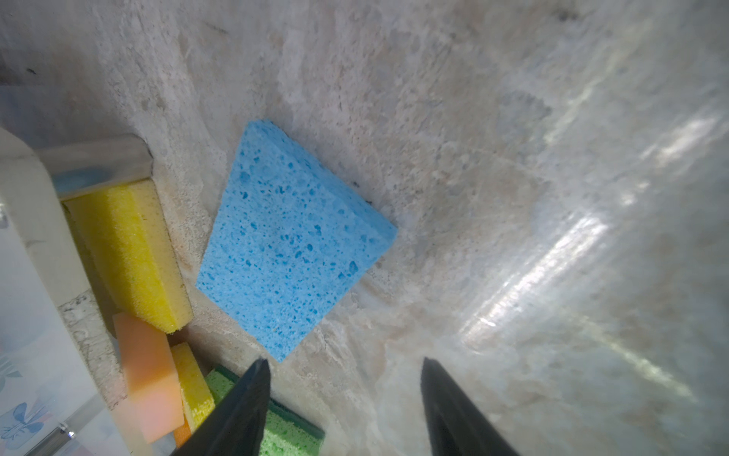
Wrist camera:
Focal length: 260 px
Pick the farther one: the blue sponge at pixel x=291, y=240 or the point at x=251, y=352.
point at x=251, y=352
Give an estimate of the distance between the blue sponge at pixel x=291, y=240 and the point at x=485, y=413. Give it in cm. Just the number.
13.6
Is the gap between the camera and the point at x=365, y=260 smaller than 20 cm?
Yes
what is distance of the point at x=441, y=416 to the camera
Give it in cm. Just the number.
7.6
